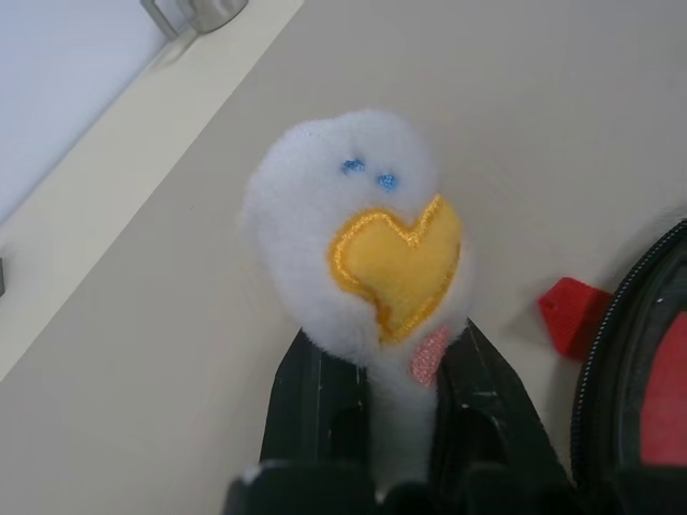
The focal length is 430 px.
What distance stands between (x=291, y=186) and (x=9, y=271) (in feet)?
1.57

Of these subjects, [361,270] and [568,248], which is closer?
[361,270]

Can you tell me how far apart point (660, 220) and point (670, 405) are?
0.07m

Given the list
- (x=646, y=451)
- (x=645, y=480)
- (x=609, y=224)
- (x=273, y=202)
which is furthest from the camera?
(x=609, y=224)

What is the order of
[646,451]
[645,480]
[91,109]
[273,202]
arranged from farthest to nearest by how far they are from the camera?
[91,109] → [646,451] → [273,202] → [645,480]

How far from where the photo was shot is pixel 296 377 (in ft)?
0.22

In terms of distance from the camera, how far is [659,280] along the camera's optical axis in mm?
132

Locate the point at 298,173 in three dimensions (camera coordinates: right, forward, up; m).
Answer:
(-0.008, 0.071, 0.015)

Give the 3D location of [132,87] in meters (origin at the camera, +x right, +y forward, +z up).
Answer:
(-0.270, 0.523, 0.218)

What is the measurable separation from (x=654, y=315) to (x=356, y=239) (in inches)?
4.44

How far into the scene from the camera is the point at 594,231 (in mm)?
166

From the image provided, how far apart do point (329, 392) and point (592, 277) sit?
0.438ft

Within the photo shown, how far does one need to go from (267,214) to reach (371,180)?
18 millimetres

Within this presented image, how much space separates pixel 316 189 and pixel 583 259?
0.438ft

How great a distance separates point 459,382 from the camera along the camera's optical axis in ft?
0.21

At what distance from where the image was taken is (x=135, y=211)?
362 mm

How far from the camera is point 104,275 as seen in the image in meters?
0.33

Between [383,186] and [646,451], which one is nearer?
[383,186]

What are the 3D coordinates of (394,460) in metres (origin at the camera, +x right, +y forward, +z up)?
(0.008, 0.069, -0.033)

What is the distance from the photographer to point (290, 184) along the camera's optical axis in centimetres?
7.0

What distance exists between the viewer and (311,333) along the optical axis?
0.07 metres

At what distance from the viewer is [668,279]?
13.1 cm

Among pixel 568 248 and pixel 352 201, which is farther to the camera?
pixel 568 248
